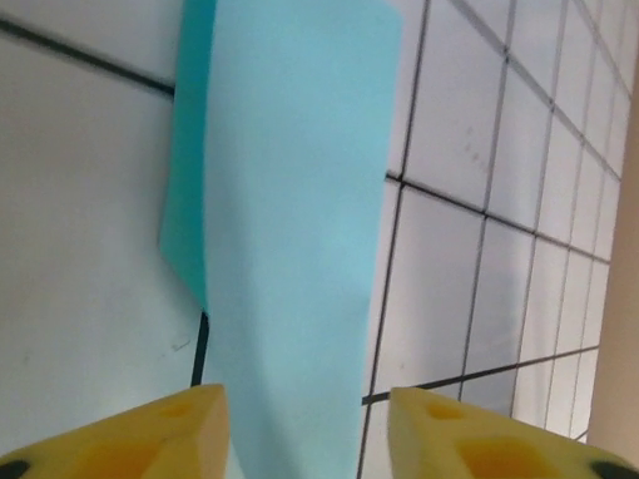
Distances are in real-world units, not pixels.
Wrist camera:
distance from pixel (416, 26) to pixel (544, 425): 38.1 centimetres
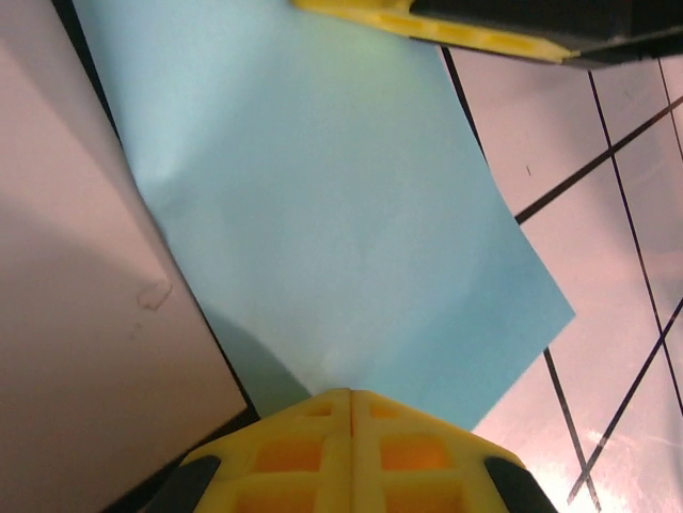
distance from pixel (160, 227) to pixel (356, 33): 7.2 centimetres
